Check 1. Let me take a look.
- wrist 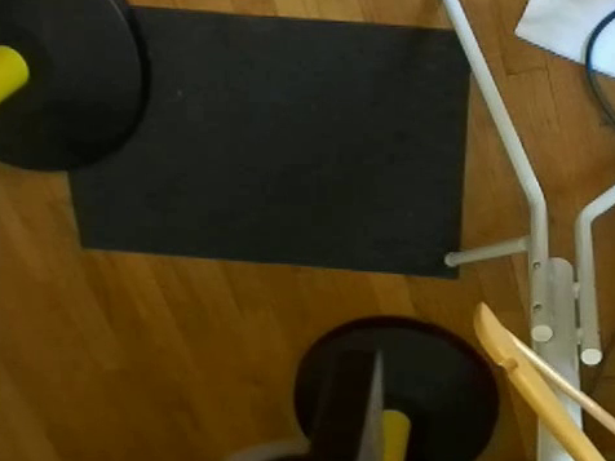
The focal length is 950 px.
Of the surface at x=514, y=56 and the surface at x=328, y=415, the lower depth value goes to the surface at x=328, y=415.
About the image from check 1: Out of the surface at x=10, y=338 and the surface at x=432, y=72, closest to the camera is the surface at x=432, y=72.
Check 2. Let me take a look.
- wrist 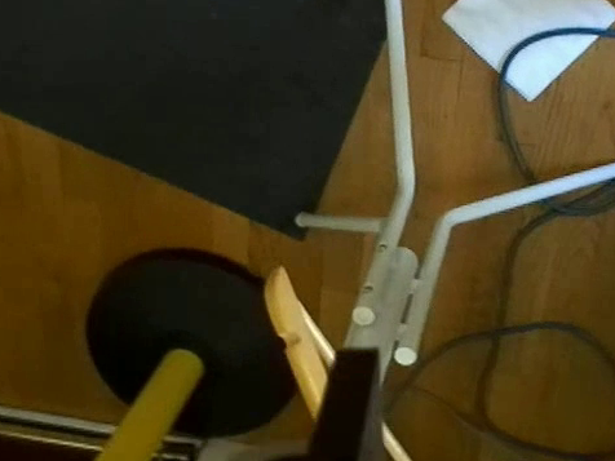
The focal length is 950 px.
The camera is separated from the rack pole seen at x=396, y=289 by 0.86 metres.
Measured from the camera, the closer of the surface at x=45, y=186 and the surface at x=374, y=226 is the surface at x=374, y=226.
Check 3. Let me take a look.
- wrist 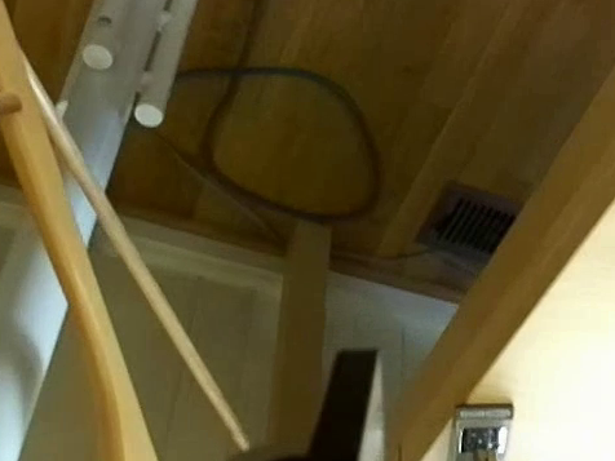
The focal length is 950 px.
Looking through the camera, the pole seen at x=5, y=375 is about 0.48 metres away.
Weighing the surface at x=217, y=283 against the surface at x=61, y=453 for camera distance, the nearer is the surface at x=61, y=453.
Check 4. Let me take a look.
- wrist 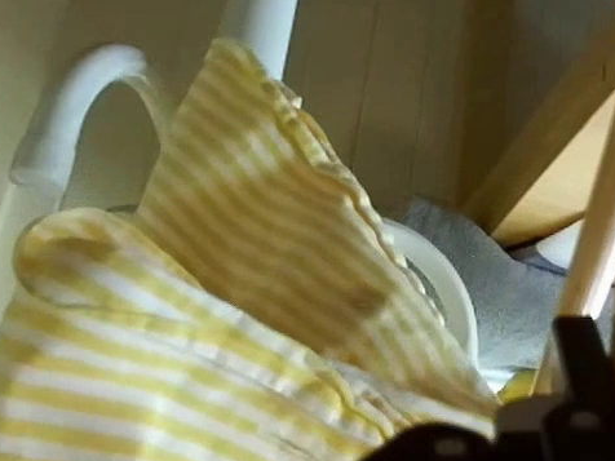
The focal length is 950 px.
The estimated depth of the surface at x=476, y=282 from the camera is 0.91 metres.
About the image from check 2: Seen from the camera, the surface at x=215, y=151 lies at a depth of 1.38 metres.
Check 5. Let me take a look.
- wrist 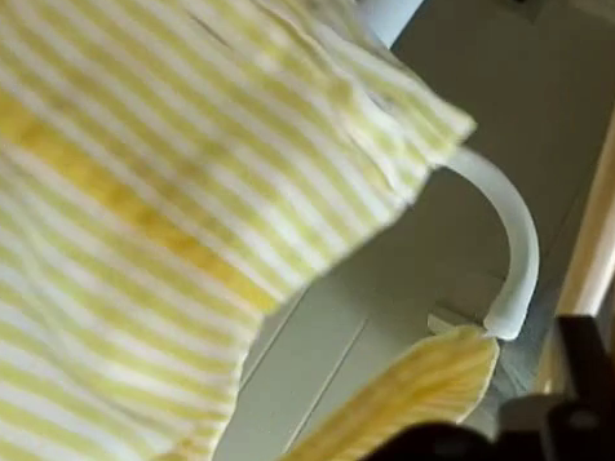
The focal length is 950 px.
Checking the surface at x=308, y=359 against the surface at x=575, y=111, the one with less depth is the surface at x=308, y=359.
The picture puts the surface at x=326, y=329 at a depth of 1.12 metres.
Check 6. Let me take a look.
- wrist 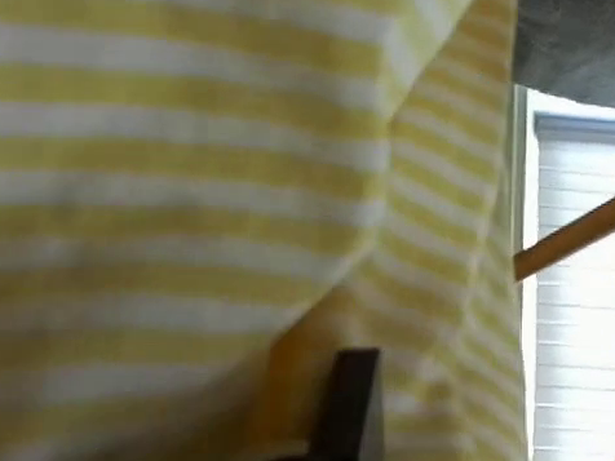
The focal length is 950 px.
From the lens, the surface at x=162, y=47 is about 0.14 metres away.
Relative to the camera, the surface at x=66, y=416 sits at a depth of 0.13 metres.
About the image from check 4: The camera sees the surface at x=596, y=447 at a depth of 0.12 metres.
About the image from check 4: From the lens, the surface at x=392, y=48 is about 1.31 metres away.
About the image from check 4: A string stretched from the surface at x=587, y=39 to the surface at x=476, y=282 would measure 0.63 metres.
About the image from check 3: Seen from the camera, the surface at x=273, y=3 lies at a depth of 1.22 metres.
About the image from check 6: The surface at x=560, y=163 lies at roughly 0.97 metres from the camera.
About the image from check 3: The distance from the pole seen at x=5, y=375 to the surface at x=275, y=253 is 1.00 metres.
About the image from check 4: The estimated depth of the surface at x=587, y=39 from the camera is 1.38 metres.
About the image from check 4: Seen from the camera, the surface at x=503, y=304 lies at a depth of 0.91 metres.
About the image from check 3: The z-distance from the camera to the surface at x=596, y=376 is 0.55 metres.
